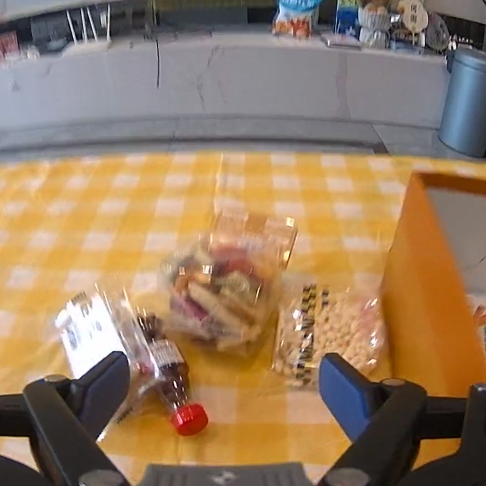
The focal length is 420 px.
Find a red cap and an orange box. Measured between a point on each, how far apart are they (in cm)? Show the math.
Red cap: pixel (190, 417), depth ≈ 23.6 cm
Orange box: pixel (423, 308), depth ≈ 23.0 cm
Offset in the image plane ≈ 15.2 cm
Depth offset = 23.6 - 23.0 = 0.6 cm
Distance = √(offset in the image plane² + depth offset²) = √(15.2² + 0.6²) = 15.2 cm
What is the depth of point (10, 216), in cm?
43.3
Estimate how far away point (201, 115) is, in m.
1.62
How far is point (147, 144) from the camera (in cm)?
145.7
